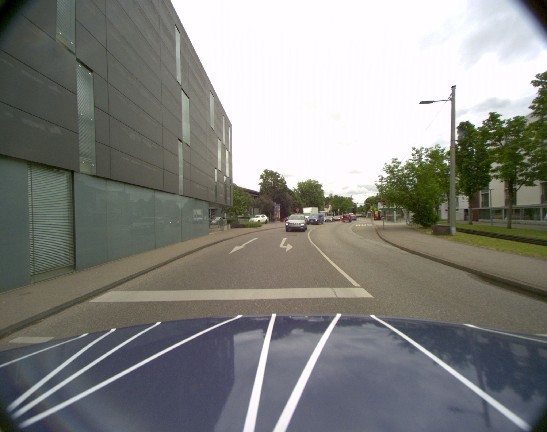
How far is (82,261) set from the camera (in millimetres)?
5581

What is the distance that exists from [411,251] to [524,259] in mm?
3113

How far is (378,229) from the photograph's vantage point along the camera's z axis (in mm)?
19013

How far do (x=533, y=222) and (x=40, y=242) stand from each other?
127ft

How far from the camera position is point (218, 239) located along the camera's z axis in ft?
42.3

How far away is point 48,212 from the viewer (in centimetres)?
487

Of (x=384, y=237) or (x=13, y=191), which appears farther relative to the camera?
(x=384, y=237)

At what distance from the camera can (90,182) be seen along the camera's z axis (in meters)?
5.87

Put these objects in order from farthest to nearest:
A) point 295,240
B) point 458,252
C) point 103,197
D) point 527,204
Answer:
point 527,204, point 295,240, point 458,252, point 103,197

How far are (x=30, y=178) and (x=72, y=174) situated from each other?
807 millimetres

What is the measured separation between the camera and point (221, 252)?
8859mm

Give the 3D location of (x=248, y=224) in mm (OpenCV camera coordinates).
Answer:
(-3434, 861, 24798)

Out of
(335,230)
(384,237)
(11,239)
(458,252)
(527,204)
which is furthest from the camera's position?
(527,204)

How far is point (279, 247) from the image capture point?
981cm

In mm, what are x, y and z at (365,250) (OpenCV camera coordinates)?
(4258, 1527, 8982)

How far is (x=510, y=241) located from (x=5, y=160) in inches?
863

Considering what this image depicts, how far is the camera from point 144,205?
8249mm

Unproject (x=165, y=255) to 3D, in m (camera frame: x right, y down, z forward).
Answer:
(-4.69, 1.58, 8.24)

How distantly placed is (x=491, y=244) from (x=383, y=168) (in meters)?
9.81

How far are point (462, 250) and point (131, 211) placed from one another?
13.8 meters

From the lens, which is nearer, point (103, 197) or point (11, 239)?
point (11, 239)

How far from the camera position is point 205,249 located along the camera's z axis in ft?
30.6

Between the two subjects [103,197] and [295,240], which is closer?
[103,197]
